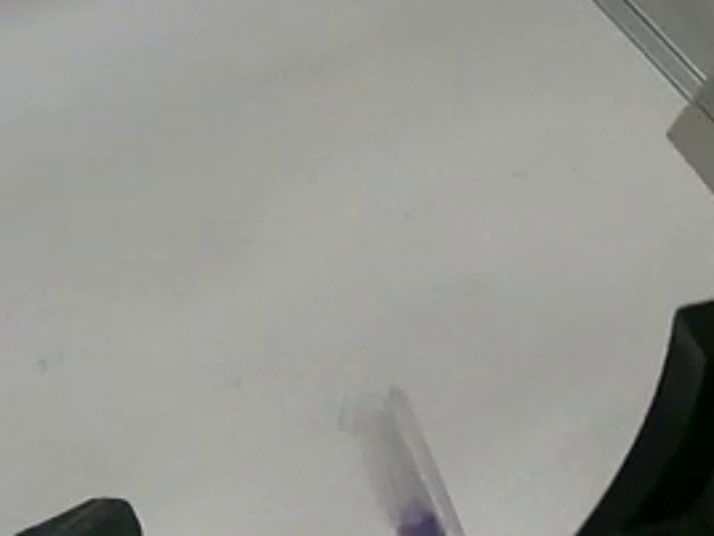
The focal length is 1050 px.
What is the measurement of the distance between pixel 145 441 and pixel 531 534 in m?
0.19

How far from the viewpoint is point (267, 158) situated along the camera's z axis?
580mm

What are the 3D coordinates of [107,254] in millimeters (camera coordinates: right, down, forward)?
(-116, -5, 514)

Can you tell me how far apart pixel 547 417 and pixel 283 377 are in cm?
14.0

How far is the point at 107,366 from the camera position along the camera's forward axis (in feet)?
1.57

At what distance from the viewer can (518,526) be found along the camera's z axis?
1.614 ft

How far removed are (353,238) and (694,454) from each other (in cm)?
35.2

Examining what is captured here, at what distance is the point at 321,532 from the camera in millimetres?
461

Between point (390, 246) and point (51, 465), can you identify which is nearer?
point (51, 465)

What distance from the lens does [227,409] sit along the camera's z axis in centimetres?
48.4

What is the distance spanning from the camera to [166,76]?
592 mm

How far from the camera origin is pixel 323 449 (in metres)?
0.49

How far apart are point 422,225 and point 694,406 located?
0.37 meters

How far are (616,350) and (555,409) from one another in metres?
0.06

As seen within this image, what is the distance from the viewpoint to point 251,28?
63.4 cm

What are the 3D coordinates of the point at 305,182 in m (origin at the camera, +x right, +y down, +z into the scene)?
(-0.026, -0.044, 0.578)

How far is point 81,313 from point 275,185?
0.427ft

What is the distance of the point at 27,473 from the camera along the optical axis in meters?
0.44

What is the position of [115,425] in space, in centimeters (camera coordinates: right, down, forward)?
(-10.4, 6.9, 46.4)
